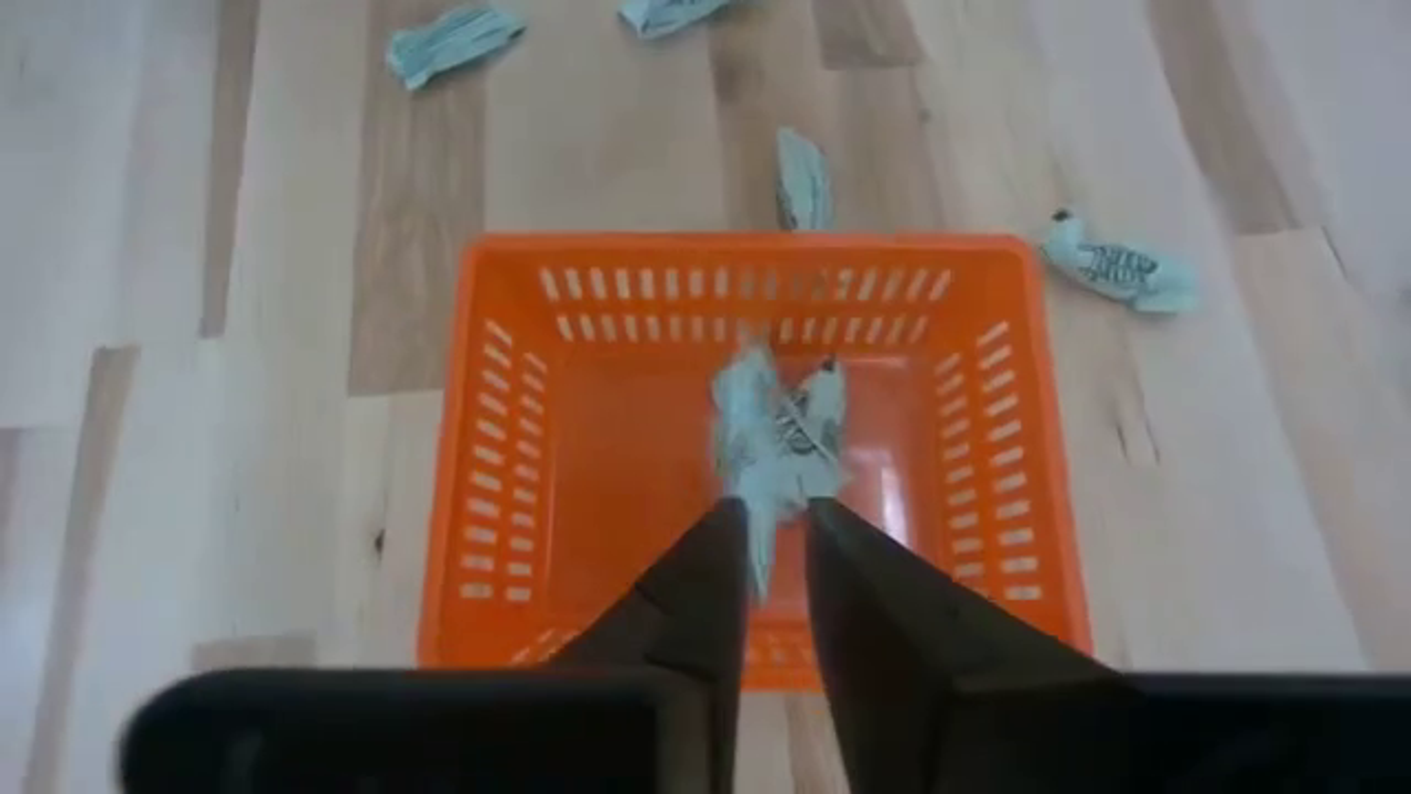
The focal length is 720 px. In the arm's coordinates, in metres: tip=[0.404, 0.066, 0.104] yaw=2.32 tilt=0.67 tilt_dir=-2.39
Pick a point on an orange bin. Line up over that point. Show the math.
Orange bin: pixel (605, 318)
Spot straight below the gripper: (742, 577)
Error right in the image ≈ -0.042 m
Error up in the image ≈ 0.076 m
Image right, in the arm's axes = (cos(yaw), sin(yaw)) = (cos(2.32), sin(2.32)) = (-0.681, 0.732)
Image up, in the arm's axes = (-sin(yaw), cos(yaw)) = (-0.732, -0.681)
Move = error right × image right + error up × image up = -0.042 × (-0.681, 0.732) + 0.076 × (-0.732, -0.681) = (-0.027, -0.083) m
Target = tip + move = (0.404, 0.066) + (-0.027, -0.083) = (0.377, -0.017) m
Distance to move = √((-0.027)² + (-0.083)²) = 0.087 m
Lined up to begin with (within 0.02 m)? 0.087 ≥ 0.02, so no
